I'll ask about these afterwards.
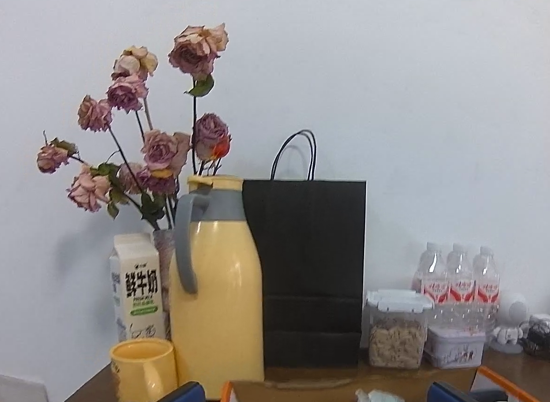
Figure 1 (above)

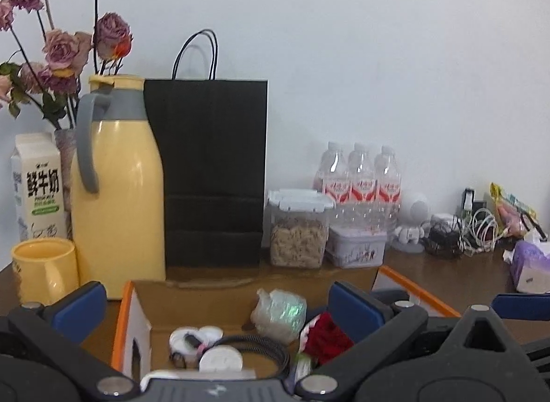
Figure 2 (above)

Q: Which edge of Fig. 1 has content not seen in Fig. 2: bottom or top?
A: top
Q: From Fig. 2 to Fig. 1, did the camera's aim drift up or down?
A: up
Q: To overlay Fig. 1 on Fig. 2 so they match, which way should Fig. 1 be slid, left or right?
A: left
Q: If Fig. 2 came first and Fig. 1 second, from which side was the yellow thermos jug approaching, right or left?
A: left
